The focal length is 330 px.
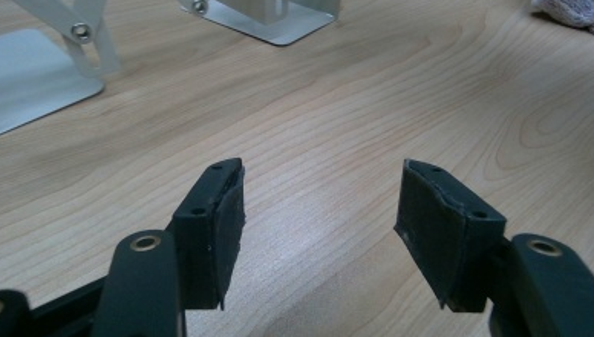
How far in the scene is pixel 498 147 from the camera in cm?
20.1

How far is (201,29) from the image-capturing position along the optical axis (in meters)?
0.294

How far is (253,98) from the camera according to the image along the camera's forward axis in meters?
0.224

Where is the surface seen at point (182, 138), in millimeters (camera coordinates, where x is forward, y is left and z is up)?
(193, 67, 18)

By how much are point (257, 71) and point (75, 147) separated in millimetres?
131

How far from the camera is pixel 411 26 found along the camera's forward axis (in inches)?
12.57

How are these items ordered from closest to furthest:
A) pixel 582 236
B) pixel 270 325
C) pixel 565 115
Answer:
pixel 270 325 < pixel 582 236 < pixel 565 115

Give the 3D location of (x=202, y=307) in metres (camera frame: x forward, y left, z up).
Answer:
(0.076, 0.022, -0.032)

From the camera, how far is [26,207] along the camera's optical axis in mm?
154

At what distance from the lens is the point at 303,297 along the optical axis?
0.132 metres

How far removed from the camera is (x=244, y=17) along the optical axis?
31.2 cm

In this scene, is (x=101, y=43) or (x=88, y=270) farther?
(x=101, y=43)

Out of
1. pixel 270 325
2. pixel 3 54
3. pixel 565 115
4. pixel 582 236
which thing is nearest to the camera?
pixel 270 325

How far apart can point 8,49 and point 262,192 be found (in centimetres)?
25.0

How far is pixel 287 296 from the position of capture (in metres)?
0.132

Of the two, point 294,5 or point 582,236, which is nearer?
point 582,236

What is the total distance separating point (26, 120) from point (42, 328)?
0.193 metres

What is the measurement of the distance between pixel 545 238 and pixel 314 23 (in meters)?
0.288

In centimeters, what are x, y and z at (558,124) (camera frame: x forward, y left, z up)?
(22.0, -17.1, 2.9)

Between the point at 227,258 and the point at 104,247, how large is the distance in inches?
3.53

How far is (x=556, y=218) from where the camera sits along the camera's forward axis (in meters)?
0.166

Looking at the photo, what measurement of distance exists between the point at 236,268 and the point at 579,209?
0.569ft

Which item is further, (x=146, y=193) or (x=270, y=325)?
(x=146, y=193)
